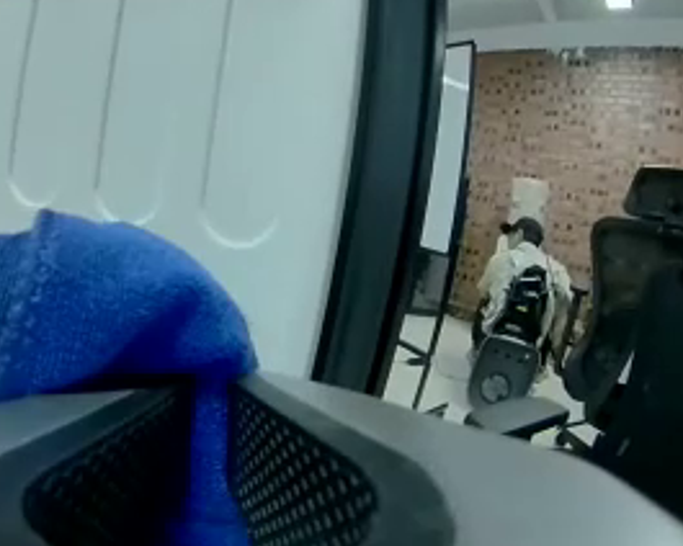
**Depth difference? the spot at (179,194) vs. the spot at (114,312). I need it in cm.**
8.2cm

**How far off is the spot at (215,104) from whoever took this picture in cm?**
15.9cm

**distance camera the spot at (78,29)
I need it in cm.**
14.2cm

**What's the distance to the spot at (37,148) from the camera position in cm?**
15.7cm

**At what distance from the camera does the spot at (104,148) appear in cm?**
16.0cm

